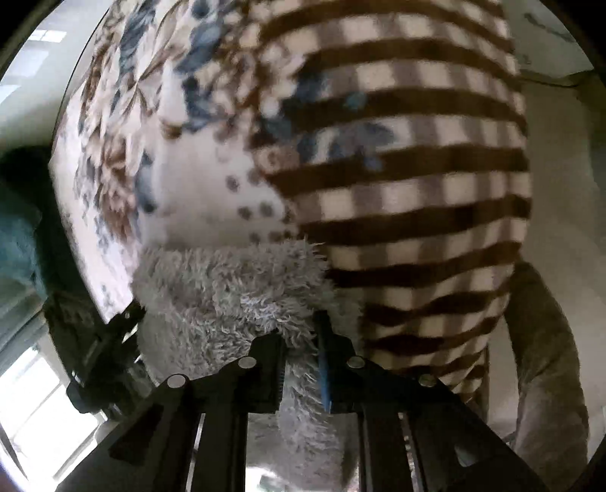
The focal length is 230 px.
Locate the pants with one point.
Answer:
(235, 288)

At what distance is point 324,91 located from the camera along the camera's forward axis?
4.53 inches

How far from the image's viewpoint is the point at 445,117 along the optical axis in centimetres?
9.7

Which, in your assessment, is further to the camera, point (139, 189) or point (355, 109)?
point (139, 189)

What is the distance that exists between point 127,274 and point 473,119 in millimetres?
472

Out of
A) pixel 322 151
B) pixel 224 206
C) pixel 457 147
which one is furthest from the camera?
pixel 224 206

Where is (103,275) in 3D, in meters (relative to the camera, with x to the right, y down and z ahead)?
(-0.461, 0.033, 0.416)

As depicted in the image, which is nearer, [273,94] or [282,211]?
[273,94]

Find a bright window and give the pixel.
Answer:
(41, 397)

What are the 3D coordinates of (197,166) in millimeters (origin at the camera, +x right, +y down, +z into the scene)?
(-89, -80, 179)

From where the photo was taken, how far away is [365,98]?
0.110 m

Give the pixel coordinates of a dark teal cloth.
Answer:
[18,234]

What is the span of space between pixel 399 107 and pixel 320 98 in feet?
0.150

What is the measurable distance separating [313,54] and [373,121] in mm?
58

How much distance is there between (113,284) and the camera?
1.300 ft

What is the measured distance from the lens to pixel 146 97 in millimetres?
169

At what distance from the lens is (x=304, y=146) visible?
0.135m

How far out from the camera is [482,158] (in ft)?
0.322

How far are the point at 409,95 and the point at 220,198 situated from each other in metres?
0.155

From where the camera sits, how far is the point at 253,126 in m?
0.142
